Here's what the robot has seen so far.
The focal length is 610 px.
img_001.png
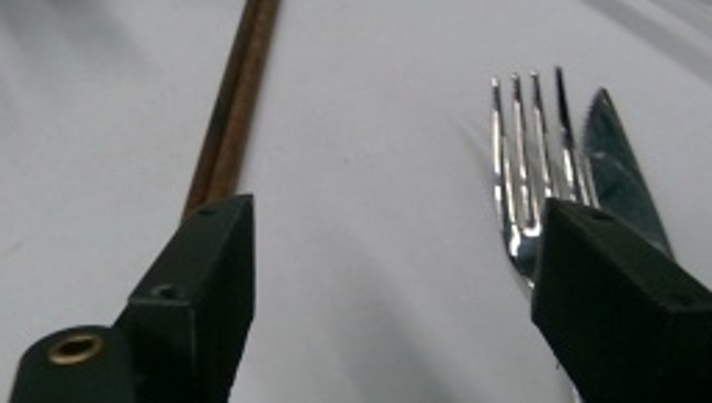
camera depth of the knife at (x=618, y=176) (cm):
16.3
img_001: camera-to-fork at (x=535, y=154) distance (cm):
17.6
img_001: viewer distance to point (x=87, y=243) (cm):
18.3
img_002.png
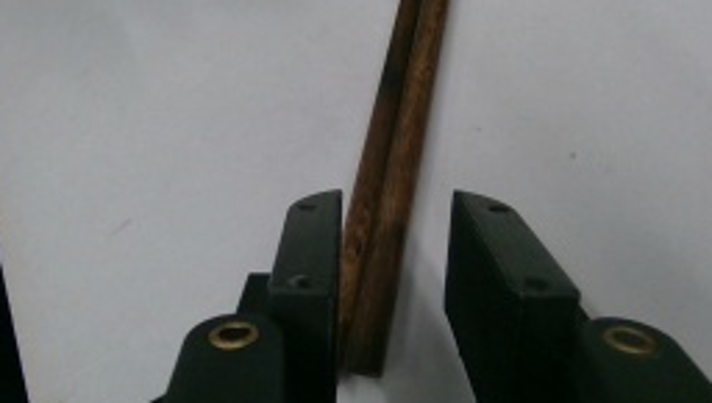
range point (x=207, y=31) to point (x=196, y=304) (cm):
8.3
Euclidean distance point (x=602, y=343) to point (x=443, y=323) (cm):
5.9
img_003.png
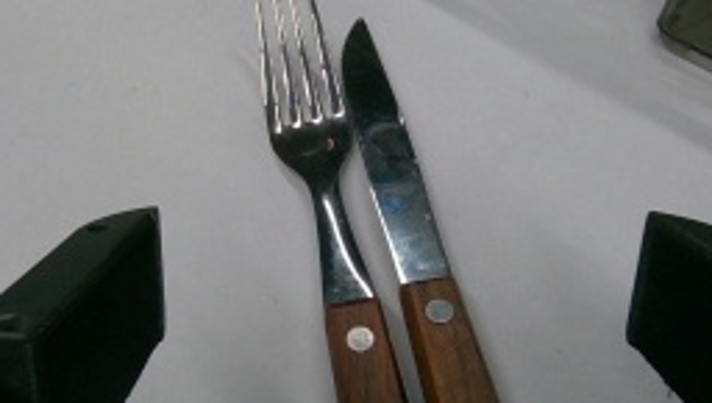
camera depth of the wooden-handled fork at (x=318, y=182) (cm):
16.2
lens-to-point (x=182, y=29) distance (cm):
21.3
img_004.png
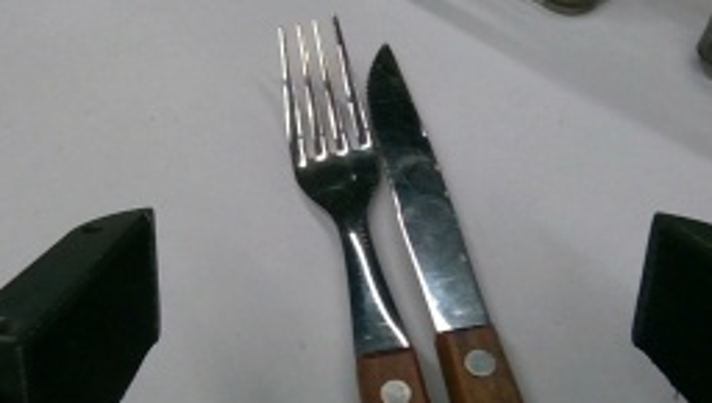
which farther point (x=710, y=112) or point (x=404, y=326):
point (x=710, y=112)
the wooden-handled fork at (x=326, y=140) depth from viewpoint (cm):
17.7
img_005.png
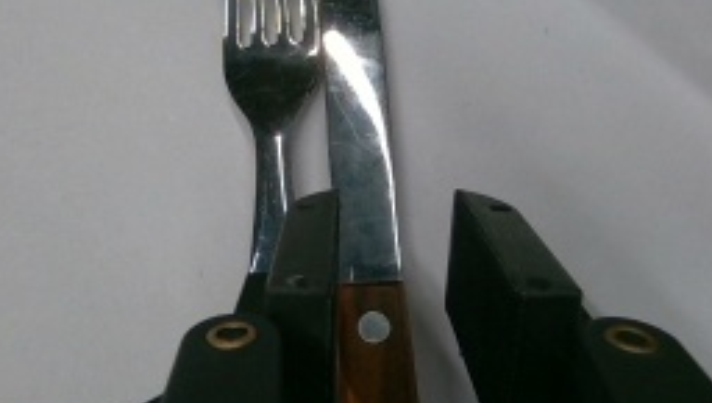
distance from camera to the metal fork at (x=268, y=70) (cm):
14.2
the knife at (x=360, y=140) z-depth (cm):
13.1
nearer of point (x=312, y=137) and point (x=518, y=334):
point (x=518, y=334)
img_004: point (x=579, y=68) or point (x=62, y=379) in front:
point (x=62, y=379)
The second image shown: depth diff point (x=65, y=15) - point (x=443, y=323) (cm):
6.5
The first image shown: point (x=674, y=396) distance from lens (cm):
7.1
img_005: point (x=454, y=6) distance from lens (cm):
15.1
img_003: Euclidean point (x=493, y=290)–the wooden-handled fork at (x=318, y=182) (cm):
5.3
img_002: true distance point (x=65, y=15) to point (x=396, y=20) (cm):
10.8
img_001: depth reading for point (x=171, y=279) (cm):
7.3
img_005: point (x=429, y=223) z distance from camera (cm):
12.3
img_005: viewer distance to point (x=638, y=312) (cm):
12.0
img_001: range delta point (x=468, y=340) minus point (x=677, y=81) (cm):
-3.4
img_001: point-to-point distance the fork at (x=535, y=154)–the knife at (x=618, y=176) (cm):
2.3
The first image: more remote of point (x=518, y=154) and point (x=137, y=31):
point (x=137, y=31)
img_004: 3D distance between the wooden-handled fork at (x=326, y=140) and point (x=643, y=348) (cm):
10.5
